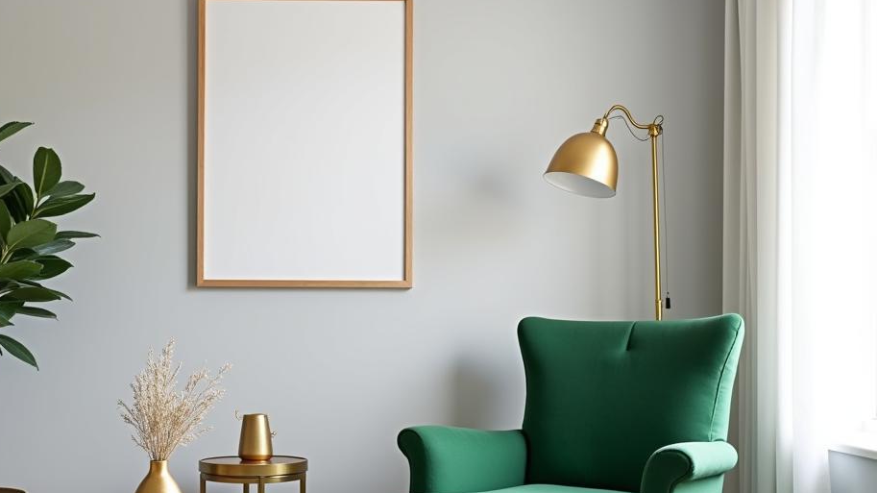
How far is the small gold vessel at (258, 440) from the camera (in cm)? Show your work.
Edges: (255, 413), (255, 462)
True size ≈ 16.6 cm
Size in pixels = 462 − 413 = 49 px
Focal length ≈ 970 px
Depth = focal length × true size / size in pixels = 970 × 16.6 / 49 = 328.6 cm
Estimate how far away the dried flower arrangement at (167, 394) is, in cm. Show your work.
Edges: (226, 362), (163, 461)
True size ≈ 25.2 cm
Size in pixels = √((226 − 163)² + (461 − 362)²) = 117 px
Depth = focal length × true size / size in pixels = 970 × 25.2 / 117 = 208.9 cm
